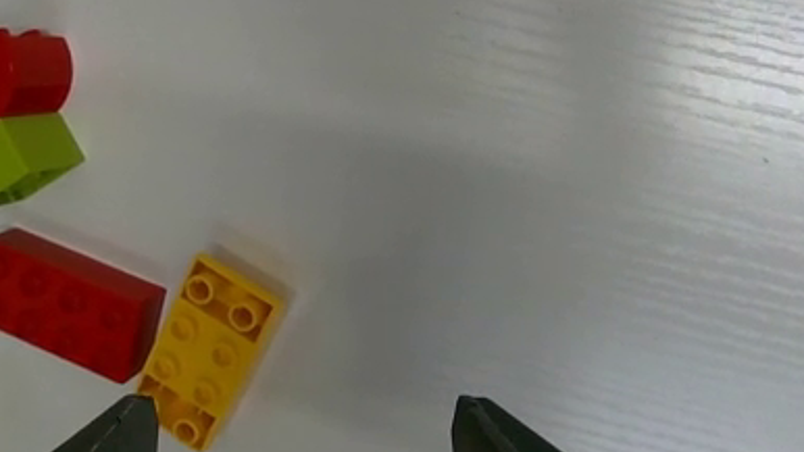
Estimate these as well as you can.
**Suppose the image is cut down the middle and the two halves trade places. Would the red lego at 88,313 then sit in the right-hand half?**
yes

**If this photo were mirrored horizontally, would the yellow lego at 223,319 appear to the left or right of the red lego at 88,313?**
left

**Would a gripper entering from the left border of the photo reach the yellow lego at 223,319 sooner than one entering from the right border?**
yes

